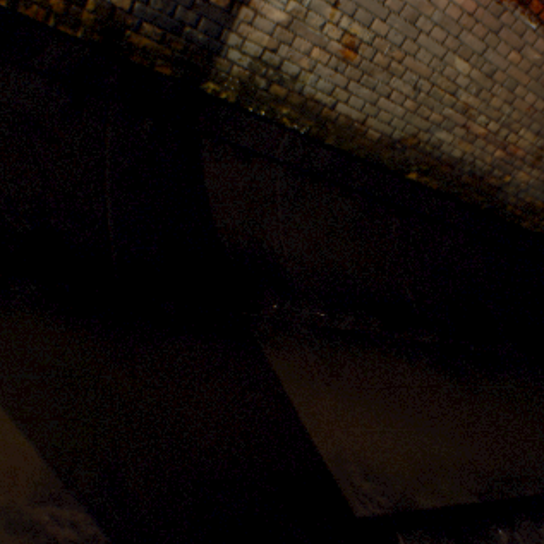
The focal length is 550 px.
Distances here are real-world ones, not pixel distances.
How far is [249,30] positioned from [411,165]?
1.91 metres

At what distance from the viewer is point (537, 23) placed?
4.44 meters

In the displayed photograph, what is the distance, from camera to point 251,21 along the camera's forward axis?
4.02m

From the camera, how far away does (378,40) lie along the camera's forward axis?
168 inches

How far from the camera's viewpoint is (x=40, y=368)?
2.76 metres

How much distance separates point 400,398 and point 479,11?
303 centimetres

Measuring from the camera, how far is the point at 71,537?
2199 mm

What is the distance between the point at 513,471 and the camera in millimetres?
3750

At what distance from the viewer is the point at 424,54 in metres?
4.43

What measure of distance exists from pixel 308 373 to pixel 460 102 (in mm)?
2858

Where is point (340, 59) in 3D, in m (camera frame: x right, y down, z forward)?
(0.57, -1.56, 4.32)

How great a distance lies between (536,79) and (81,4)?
361 centimetres

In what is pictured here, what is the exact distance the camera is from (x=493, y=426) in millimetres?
4073

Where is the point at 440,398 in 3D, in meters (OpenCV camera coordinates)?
(1.33, 1.00, 4.02)

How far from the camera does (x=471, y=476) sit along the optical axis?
3491 mm

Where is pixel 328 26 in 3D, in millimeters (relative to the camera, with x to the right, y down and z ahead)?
(463, -1708, 4142)
